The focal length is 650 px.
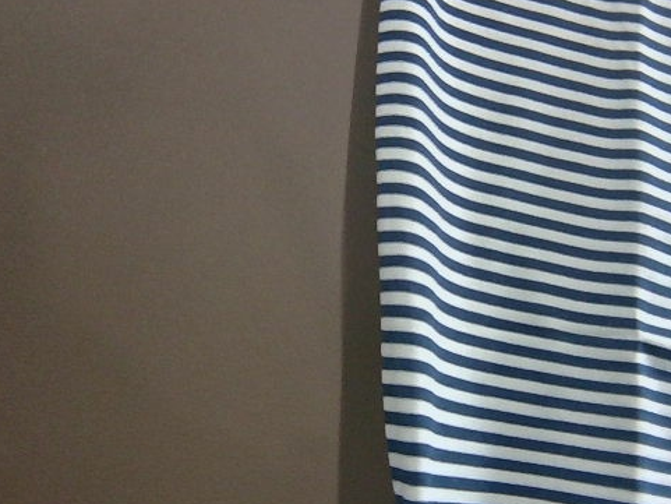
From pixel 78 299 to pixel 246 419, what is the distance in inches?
2.23

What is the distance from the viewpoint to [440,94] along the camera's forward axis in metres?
0.20

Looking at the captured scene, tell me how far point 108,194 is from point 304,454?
9.1 centimetres

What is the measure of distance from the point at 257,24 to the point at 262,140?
1.42 inches

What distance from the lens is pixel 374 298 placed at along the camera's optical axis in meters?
0.19

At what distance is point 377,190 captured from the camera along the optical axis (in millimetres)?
193

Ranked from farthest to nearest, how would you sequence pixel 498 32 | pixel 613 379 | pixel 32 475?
1. pixel 498 32
2. pixel 613 379
3. pixel 32 475

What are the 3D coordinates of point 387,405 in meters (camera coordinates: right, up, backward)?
(0.015, -0.043, -0.181)

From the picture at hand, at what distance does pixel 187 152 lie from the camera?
191 mm

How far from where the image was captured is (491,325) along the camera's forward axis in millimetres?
194

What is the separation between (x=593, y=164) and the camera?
20.8cm

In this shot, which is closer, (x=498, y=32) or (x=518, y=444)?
(x=518, y=444)

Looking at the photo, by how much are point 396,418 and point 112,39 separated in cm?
13.7

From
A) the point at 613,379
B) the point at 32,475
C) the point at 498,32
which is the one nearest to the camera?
the point at 32,475

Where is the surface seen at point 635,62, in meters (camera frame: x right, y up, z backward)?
(0.102, 0.065, -0.217)

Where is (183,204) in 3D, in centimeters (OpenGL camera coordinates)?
(-4.3, 1.4, -18.9)

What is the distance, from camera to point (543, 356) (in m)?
0.19

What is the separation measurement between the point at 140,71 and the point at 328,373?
103 mm

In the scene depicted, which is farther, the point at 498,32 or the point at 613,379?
the point at 498,32

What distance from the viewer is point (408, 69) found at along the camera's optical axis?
0.656ft

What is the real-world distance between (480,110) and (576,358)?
0.08 m

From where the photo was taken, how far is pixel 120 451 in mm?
177
